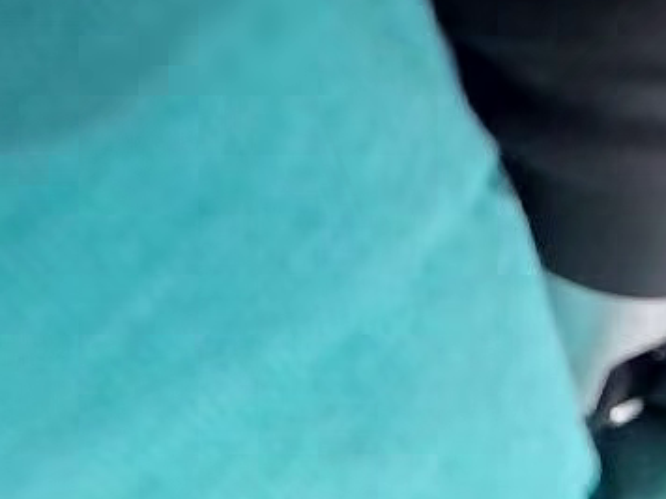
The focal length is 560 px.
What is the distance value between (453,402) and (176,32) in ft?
0.180

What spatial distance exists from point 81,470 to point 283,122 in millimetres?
46

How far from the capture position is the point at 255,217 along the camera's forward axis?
2.91 inches

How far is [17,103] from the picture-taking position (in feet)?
0.190

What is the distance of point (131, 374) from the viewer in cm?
6.5

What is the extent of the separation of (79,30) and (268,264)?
0.114ft

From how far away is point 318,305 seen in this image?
0.073 m

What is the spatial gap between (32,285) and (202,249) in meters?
0.018

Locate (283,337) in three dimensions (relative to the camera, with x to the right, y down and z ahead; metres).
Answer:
(-0.006, 0.011, 0.070)

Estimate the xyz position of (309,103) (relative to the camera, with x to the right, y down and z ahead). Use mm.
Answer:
(-3, -19, 73)

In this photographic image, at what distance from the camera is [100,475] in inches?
2.56

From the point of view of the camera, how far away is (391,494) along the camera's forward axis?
0.065 metres

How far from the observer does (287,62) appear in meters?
0.071

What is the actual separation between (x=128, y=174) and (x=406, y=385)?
0.137 ft

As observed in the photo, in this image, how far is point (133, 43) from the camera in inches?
2.55

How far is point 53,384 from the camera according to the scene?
62 mm

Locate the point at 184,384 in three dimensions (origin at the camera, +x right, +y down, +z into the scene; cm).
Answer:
(-1.7, 1.5, 6.7)
